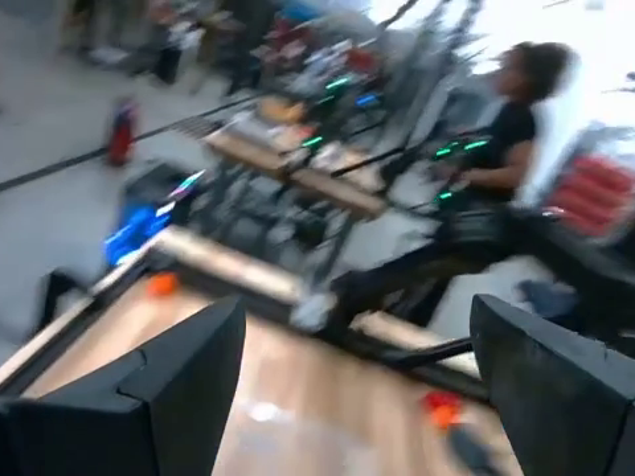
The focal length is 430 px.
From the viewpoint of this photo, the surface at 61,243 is 7 ft away.
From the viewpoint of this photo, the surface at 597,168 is 15 ft away.
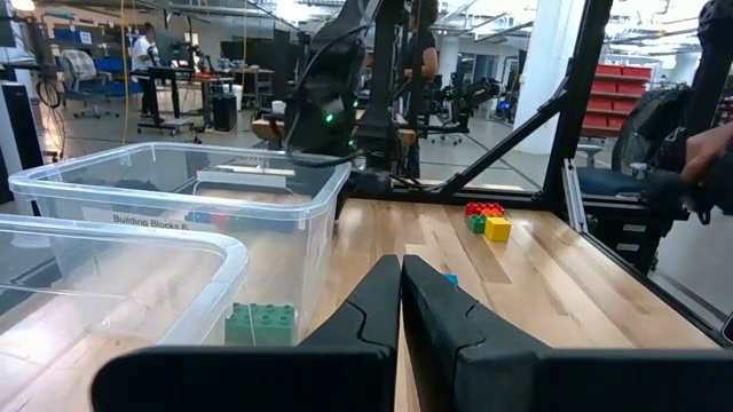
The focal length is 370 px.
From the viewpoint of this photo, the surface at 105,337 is 1 ft away.
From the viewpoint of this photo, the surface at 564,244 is 2 ft away.
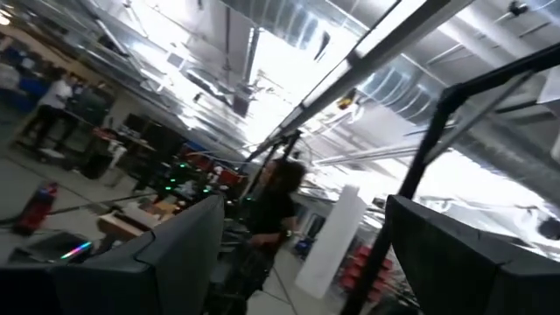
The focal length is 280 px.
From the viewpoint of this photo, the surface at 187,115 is 18 ft away.
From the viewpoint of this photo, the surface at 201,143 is 19 ft away.
